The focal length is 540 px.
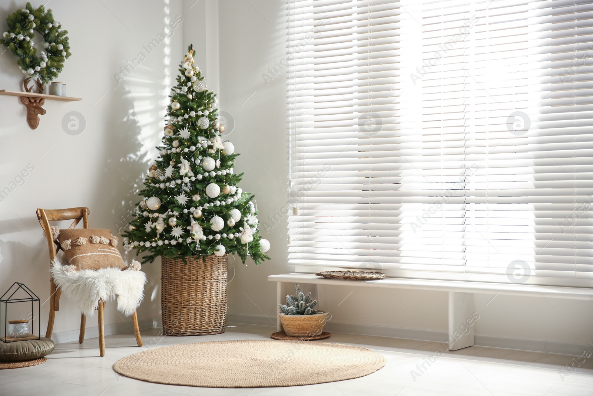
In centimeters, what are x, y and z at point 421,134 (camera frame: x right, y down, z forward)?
(90, -46, 390)

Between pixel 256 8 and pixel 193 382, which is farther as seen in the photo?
pixel 256 8

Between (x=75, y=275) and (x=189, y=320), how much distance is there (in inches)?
40.4

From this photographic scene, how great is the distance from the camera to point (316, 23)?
440cm

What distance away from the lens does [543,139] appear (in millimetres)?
3506

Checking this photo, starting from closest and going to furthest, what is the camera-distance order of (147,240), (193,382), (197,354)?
(193,382)
(197,354)
(147,240)

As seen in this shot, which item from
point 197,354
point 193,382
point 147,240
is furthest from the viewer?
point 147,240

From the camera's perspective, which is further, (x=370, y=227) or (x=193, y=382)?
(x=370, y=227)

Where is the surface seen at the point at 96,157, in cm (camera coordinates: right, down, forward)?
(-152, -31, 410)

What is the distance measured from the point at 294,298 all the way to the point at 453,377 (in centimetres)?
150

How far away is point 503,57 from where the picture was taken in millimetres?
3643

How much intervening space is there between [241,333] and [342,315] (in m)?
0.80

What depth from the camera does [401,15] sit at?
402 centimetres

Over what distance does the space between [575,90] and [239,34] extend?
275cm

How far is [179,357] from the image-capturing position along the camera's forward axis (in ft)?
10.8

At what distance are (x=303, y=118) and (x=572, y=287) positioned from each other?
7.58ft

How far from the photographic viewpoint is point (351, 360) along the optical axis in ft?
10.5

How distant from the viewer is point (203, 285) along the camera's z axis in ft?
13.5

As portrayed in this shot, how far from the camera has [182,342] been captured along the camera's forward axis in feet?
12.6

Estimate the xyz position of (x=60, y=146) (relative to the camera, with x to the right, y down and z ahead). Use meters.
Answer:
(-1.67, -0.37, 3.83)

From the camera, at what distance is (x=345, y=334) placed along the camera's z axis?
4137 mm

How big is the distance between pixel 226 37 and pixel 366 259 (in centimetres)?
235

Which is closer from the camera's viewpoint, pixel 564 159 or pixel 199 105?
pixel 564 159
